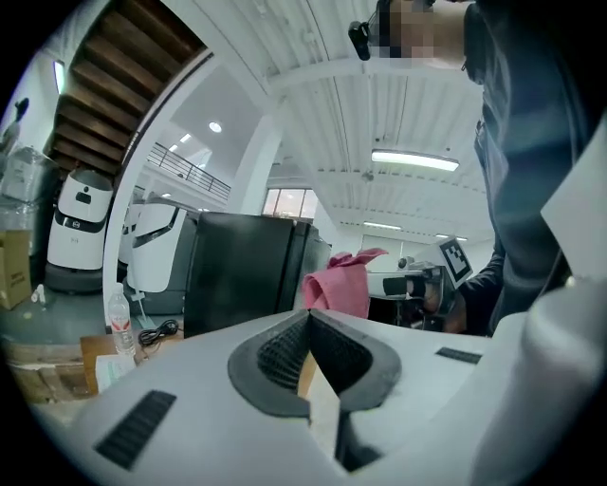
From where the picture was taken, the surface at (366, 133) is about 1.691 m away.
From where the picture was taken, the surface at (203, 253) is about 0.400 m away.
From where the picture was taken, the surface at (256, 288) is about 0.325 m away.
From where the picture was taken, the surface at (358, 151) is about 2.099 m away.
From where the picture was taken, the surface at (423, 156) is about 1.384 m away.
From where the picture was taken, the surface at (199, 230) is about 0.418 m away.
